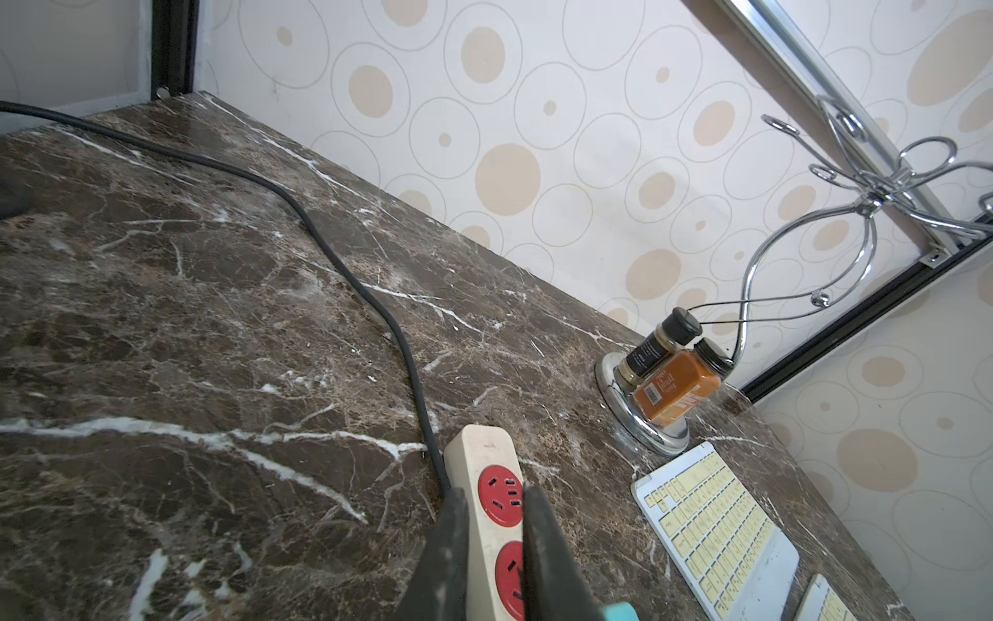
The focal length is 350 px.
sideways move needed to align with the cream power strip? 0.8 centimetres to the left
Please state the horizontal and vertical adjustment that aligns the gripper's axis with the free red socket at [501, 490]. 0.6 centimetres to the right, then 11.6 centimetres down
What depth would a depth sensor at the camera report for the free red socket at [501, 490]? 23.0 centimetres
